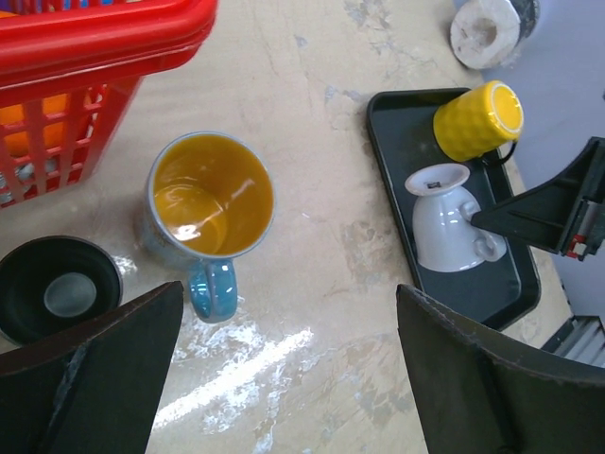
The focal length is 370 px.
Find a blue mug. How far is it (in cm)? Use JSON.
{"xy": [209, 210], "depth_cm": 34.2}
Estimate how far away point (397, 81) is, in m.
0.51
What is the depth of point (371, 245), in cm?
43.8
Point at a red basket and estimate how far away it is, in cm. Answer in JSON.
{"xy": [89, 52], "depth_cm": 9.9}
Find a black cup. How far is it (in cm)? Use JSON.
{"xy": [60, 281], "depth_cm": 27.9}
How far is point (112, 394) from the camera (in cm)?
9.2
